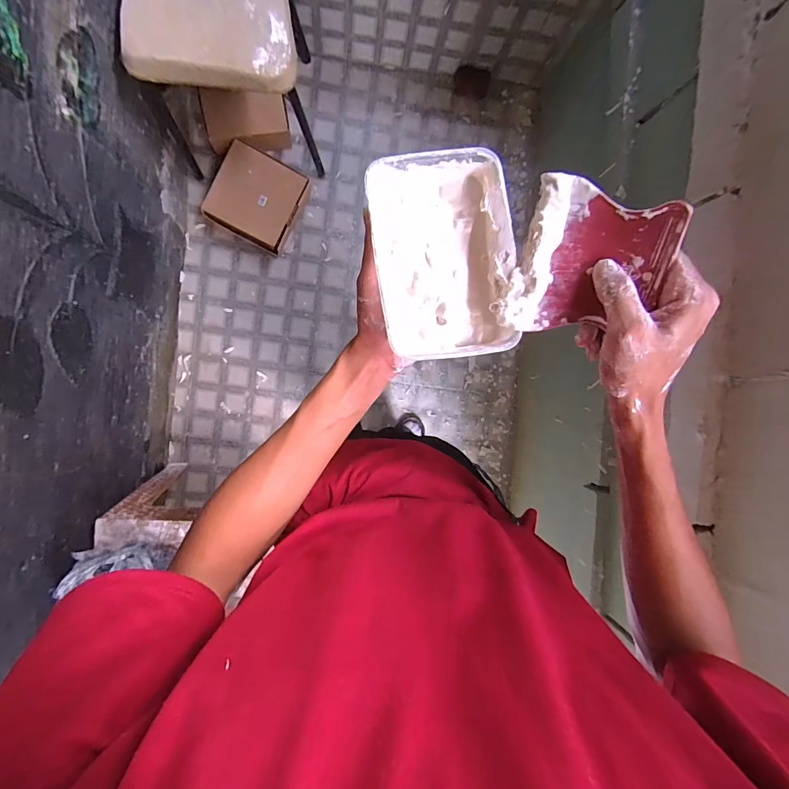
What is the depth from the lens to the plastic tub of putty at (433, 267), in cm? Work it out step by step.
Edge pixels: (428, 151), (456, 358)
True span across the line of sight ≈ 18.0 cm
Span in the image = sqrt((456 - 428)^2 + (358 - 151)^2) = 209 px
Focal length ≈ 380 px
Depth = focal length * true span / span in the image = 380 * 18.0 / 209 = 32.7 cm
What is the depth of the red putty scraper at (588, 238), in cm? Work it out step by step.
Edge pixels: (578, 175), (529, 331)
True span across the line of sight ≈ 12.4 cm
Span in the image = sqrt((578 - 529)^2 + (331 - 175)^2) = 164 px
Depth = focal length * true span / span in the image = 380 * 12.4 / 164 = 28.7 cm
